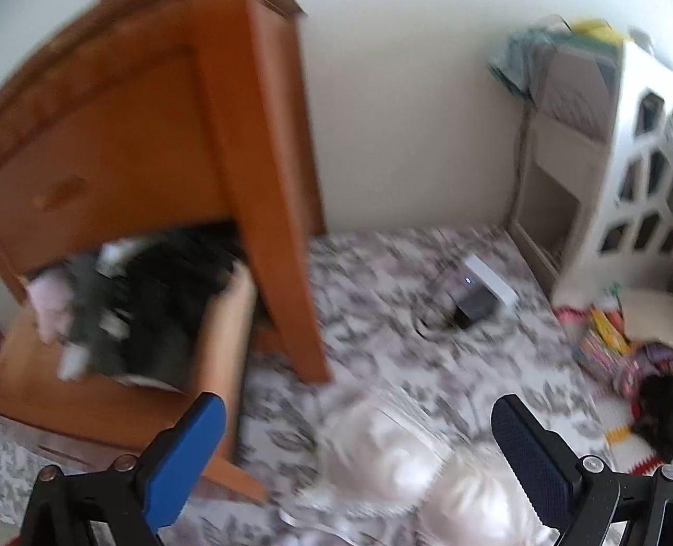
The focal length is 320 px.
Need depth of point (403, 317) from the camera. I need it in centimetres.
50.5cm.
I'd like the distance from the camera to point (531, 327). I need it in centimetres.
Maybe 45.3cm.
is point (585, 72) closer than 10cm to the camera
No
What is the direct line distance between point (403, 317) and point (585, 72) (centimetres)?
Best guess: 49.2cm.
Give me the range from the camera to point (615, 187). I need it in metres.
It's about 0.321m away.
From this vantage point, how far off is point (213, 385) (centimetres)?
About 19.8cm from the camera.
